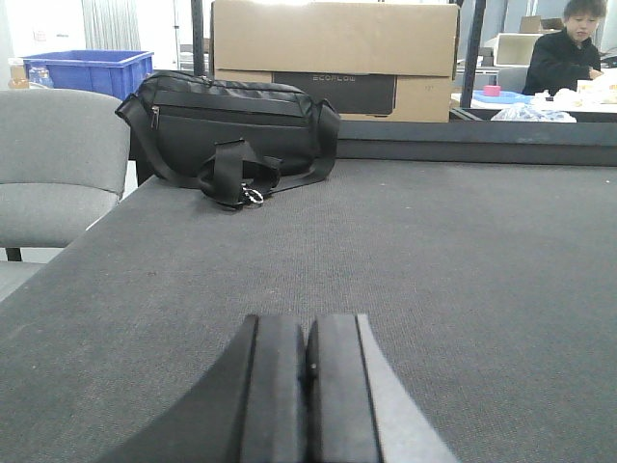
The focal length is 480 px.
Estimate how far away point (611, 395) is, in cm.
31.6
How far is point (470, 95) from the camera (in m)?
1.778
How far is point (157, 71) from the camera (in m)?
0.766
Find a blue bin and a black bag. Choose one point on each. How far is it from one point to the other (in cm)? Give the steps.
Blue bin: at (89, 69), depth ~ 137.0 cm
Black bag: at (231, 125), depth ~ 76.0 cm
Gap in the image plane ~ 55.7 cm
Depth gap = 137.0 - 76.0 = 61.0 cm
Distance = sqrt(gap in the image plane**2 + depth gap**2) = sqrt(55.7**2 + 61.0**2) = 82.6 cm
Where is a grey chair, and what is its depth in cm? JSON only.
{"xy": [53, 164], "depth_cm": 114.8}
